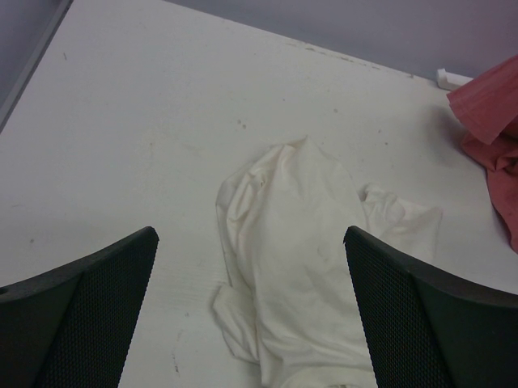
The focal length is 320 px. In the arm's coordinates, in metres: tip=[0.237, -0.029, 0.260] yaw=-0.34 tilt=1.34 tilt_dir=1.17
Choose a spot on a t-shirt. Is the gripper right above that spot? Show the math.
T-shirt: pixel (299, 267)
Where the gripper would land: (198, 318)
Gap right in the image ≈ 0.102 m
Gap up in the image ≈ 0.049 m
Image right, in the arm's axes = (cos(yaw), sin(yaw)) = (cos(-0.34), sin(-0.34)) = (0.943, -0.333)
Image up, in the arm's axes = (-sin(yaw), cos(yaw)) = (0.333, 0.943)
Move = gap right × image right + gap up × image up = 0.102 × (0.943, -0.333) + 0.049 × (0.333, 0.943) = (0.113, 0.012) m
New position = tip + move = (0.237, -0.029) + (0.113, 0.012) = (0.350, -0.017) m
Length of the move = √(0.113² + 0.012²) = 0.114 m
Lined up (within 0.02 m)? 0.114 ≥ 0.02, so no
